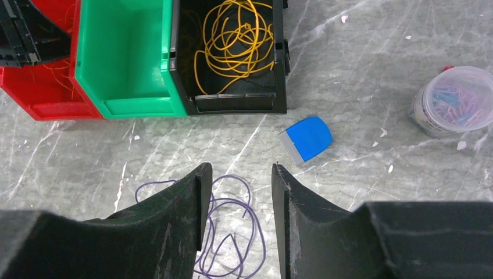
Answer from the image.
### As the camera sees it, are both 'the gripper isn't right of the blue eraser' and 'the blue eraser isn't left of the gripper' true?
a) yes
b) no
a) yes

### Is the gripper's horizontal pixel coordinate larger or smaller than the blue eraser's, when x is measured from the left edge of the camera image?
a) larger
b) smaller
b) smaller

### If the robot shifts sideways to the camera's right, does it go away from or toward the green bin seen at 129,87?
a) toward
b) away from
b) away from

